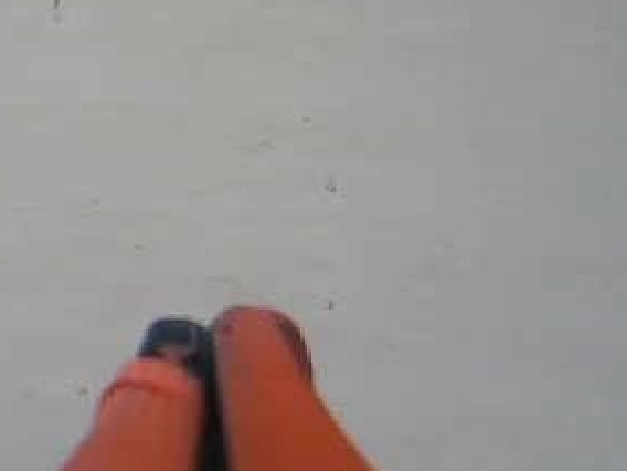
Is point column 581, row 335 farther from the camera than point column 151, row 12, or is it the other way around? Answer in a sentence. Given point column 581, row 335 and point column 151, row 12, the farther one from the lens is point column 151, row 12.
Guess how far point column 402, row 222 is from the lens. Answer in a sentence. Judging by eye, point column 402, row 222 is 40.8 centimeters from the camera.
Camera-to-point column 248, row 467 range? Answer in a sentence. From the viewpoint of this photo, point column 248, row 467 is 9.0 centimeters away.
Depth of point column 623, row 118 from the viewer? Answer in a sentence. Point column 623, row 118 appears at a camera distance of 47.1 centimeters.
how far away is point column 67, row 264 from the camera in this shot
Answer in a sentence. The estimated depth of point column 67, row 264 from the camera is 37.3 centimeters.
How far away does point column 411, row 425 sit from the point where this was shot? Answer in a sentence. Point column 411, row 425 is at a depth of 34.0 centimeters.
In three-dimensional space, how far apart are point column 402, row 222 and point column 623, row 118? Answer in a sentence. Between point column 402, row 222 and point column 623, row 118, the distance is 12.4 centimeters.
